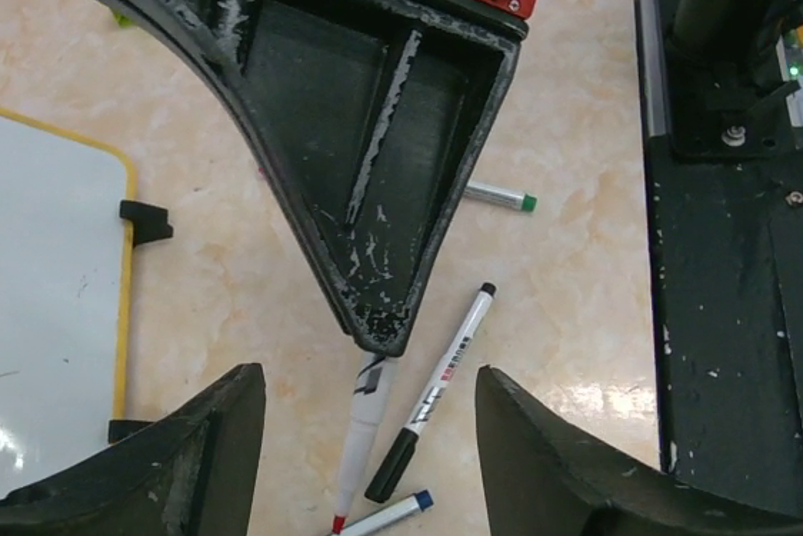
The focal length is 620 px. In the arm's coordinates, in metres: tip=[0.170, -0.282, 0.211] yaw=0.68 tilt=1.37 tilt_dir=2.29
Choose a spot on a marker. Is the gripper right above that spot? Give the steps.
Marker: at (390, 472)
Going straight down, the gripper lands at: (437, 521)
Error right in the picture ≈ -0.022 m
Error up in the picture ≈ 0.024 m
Picture right, in the arm's axes = (cos(yaw), sin(yaw)) = (cos(0.68), sin(0.68)) = (0.778, 0.629)
Picture up, in the arm's axes = (-sin(yaw), cos(yaw)) = (-0.629, 0.778)
Move = error right * picture right + error up * picture up = -0.022 * (0.778, 0.629) + 0.024 * (-0.629, 0.778) = (-0.032, 0.005) m
Target = tip + move = (0.170, -0.282) + (-0.032, 0.005) = (0.138, -0.277) m
Length of the move = sqrt((-0.032)^2 + 0.005^2) = 0.032 m
Lined up (within 0.02 m)? 0.032 >= 0.02, so no
